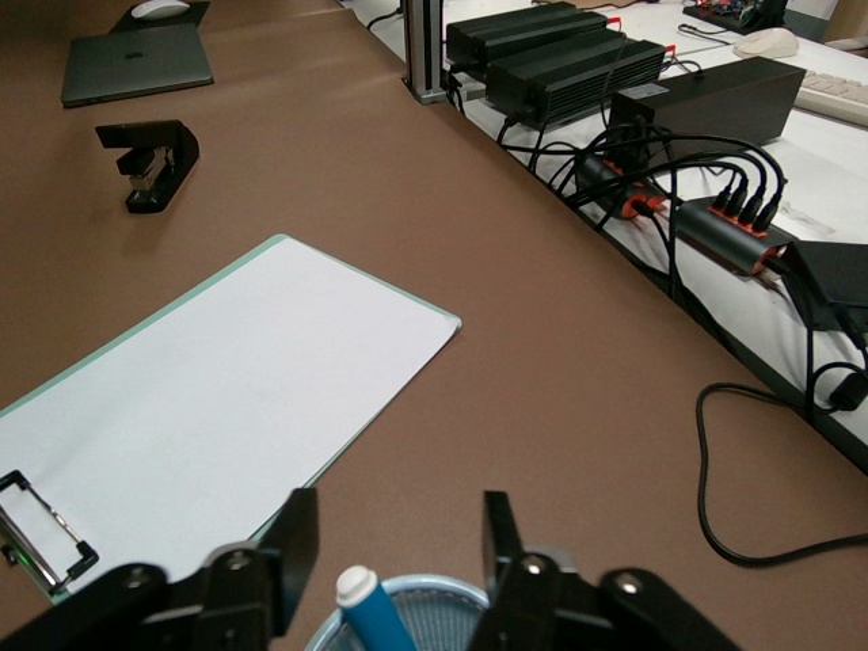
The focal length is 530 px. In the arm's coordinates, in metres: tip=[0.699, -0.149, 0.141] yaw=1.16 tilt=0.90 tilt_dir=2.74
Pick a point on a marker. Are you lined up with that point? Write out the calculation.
Marker: at (369, 612)
Where the gripper would land if it went straight down: (410, 568)
Offset right in the image ≈ -0.011 m
Offset up in the image ≈ -0.021 m
Image right, in the arm's axes = (cos(yaw), sin(yaw)) = (cos(1.16), sin(1.16)) = (0.399, 0.917)
Image up, in the arm's axes = (-sin(yaw), cos(yaw)) = (-0.917, 0.399)
Move = offset right × image right + offset up × image up = -0.011 × (0.399, 0.917) + (-0.021) × (-0.917, 0.399) = (0.015, -0.018) m
Goal = tip + move = (0.699, -0.149) + (0.015, -0.018) = (0.714, -0.167) m
Length of the move = √(0.015² + (-0.018)²) = 0.023 m
Lined up (within 0.02 m)? 0.023 ≥ 0.02, so no
